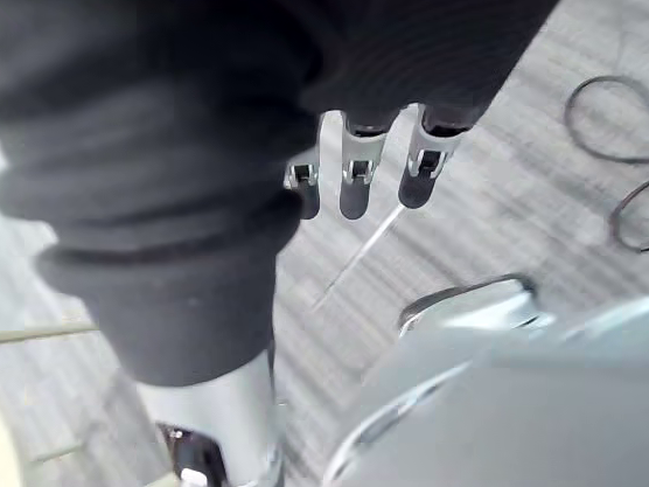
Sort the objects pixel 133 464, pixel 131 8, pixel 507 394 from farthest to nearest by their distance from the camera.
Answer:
1. pixel 133 464
2. pixel 507 394
3. pixel 131 8

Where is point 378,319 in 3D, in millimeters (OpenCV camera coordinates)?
(89, 125, 581)

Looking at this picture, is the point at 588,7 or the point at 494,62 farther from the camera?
the point at 588,7

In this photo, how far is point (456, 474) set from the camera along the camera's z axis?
147 mm

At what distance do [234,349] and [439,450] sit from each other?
13.9 centimetres

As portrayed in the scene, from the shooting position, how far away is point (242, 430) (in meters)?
0.070

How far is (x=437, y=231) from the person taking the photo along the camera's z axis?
55.9 centimetres

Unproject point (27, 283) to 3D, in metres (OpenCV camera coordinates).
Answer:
(-0.775, 0.104, 0.895)

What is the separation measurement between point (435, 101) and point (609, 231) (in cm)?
53.9

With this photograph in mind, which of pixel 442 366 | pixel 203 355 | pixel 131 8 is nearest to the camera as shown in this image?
pixel 131 8

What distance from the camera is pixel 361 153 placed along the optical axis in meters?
0.156

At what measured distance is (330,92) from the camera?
2.64 inches

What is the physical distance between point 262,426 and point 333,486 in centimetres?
13.9

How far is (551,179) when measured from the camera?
51.3cm

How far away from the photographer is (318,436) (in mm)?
605

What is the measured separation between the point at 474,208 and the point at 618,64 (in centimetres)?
26.4

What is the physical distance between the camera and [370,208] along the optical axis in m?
0.597

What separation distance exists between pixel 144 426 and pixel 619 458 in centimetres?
84.2

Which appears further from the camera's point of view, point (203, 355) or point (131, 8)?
point (203, 355)

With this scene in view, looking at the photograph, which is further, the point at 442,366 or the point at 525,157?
the point at 525,157

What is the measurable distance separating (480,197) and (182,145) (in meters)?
0.559

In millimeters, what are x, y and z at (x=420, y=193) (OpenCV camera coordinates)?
(47, -24, 175)

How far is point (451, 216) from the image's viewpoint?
0.554 metres
